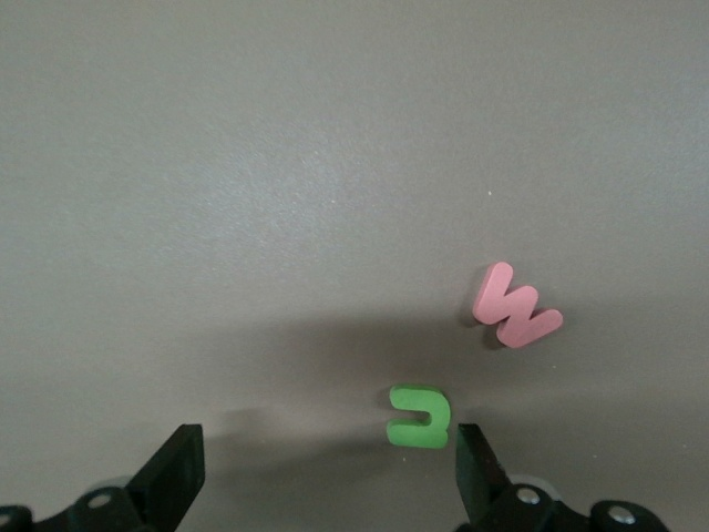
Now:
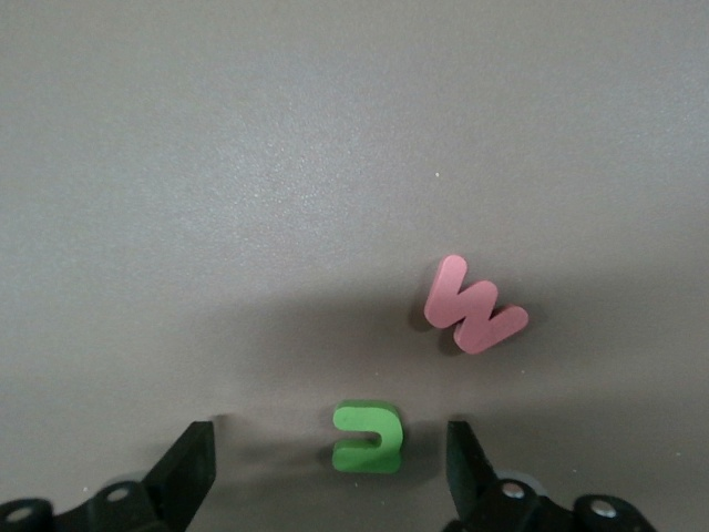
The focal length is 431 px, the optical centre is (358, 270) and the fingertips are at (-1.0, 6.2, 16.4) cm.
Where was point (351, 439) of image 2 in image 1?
[405, 417]
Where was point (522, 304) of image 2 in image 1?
[558, 307]
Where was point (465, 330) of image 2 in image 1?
[508, 328]
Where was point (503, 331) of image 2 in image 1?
[541, 330]
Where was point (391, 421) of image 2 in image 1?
[441, 403]
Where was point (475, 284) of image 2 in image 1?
[519, 288]
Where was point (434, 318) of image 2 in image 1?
[481, 316]
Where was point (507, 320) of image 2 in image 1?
[545, 321]
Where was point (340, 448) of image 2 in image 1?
[395, 425]
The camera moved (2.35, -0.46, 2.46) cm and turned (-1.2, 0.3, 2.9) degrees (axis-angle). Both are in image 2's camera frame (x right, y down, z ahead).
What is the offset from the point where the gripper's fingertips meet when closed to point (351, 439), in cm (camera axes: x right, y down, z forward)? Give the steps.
Same point in image 1: (405, 417)
Lens distortion: small
Without the rotation = (405, 417) rotated by (1.2, -0.3, -2.9) degrees = (409, 404)
Shift in x = 409 - 351 = 58 px
Pixels from centre = 409 - 358 = 51 px
Depth = (focal length × move right - pixels from centre × move ahead) / shift = (431 × 2.35 - 51 × 2.46) / 58 = (1012.85 - 125.46) / 58 = 887.39 / 58 = 15.3 cm
Right of the camera = (x - centre x) × depth / focal length = (351 - 358) × 15.3 / 431 = -0.2 cm
Down from the camera = (y - centre y) × depth / focal length = (439 - 270) × 15.3 / 431 = 6.0 cm
Offset = (right, down, depth) - fingertips = (-0.2, 6.0, 15.3) - (-1.0, 6.2, 16.4) = (0.8, -0.2, -1.1) cm
If I closed now, would that point be between the fingertips? yes
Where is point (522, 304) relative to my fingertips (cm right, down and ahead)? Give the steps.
Same point in image 1: (558, 307)
Lens distortion: small
Without the rotation = (558, 307) rotated by (1.2, -0.3, -2.9) degrees = (556, 288)
Shift in x = 556 - 522 = 34 px
Pixels from centre = 556 - 358 = 198 px
Depth = (focal length × move right - pixels from centre × move ahead) / shift = (431 × 2.35 - 198 × 2.46) / 34 = (1012.85 - 487.08) / 34 = 525.77 / 34 = 15.5 cm
Right of the camera = (x - centre x) × depth / focal length = (522 - 358) × 15.5 / 431 = 5.9 cm
Down from the camera = (y - centre y) × depth / focal length = (304 - 270) × 15.5 / 431 = 1.2 cm
Offset = (right, down, depth) - fingertips = (5.9, 1.2, 15.5) - (-1.0, 6.2, 16.4) = (6.9, -5.0, -0.9) cm
If I closed now, would that point be between the fingertips? no
